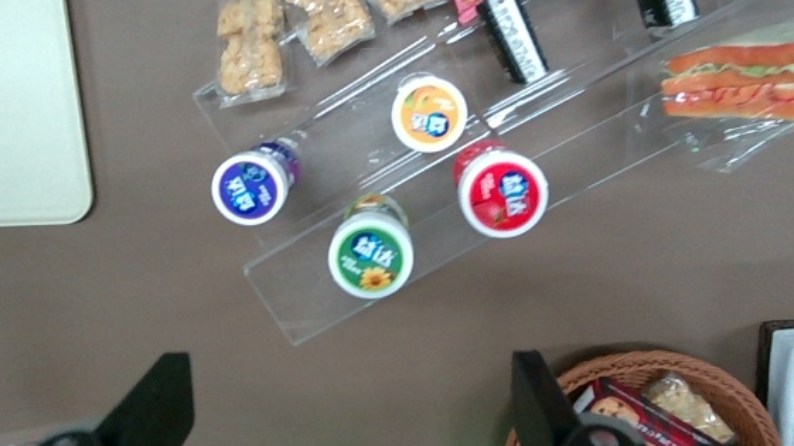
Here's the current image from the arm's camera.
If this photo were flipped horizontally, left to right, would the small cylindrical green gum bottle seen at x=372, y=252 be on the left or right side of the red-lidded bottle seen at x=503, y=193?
Right
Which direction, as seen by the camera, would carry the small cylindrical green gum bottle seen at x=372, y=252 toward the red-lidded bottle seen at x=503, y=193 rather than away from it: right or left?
Right
